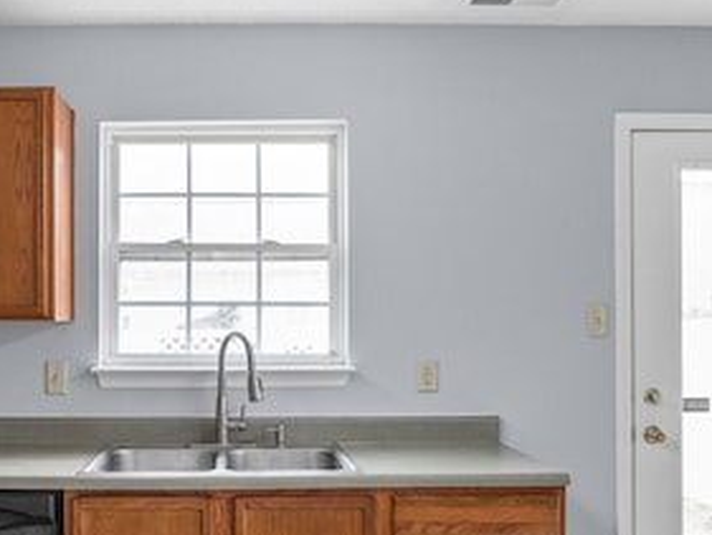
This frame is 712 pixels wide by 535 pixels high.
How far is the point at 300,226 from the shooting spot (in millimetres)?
3307

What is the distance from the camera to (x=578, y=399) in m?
3.33

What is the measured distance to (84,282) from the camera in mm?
3131

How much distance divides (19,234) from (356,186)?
3.75 ft

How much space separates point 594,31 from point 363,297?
120 centimetres

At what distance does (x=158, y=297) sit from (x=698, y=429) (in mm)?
1898

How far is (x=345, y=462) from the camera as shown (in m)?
2.79

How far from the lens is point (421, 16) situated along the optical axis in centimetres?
323

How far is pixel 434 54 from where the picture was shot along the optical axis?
3.33 meters

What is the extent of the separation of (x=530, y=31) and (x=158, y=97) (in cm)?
129

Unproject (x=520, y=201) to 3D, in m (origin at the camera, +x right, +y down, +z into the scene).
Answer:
(0.55, -0.22, 3.34)

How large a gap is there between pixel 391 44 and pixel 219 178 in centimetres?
74

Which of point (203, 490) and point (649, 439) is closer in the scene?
point (203, 490)

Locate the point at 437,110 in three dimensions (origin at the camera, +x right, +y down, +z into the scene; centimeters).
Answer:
(27, -53, 333)

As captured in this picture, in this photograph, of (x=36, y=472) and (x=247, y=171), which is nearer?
(x=36, y=472)

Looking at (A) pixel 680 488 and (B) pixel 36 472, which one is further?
(A) pixel 680 488

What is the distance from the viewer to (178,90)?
3.22 meters

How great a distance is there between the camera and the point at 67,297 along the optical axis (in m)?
3.03

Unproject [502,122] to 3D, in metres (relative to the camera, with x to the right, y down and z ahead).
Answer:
(0.49, -0.49, 3.35)

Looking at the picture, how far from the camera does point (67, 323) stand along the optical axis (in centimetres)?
312

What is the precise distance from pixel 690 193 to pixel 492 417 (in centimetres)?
101
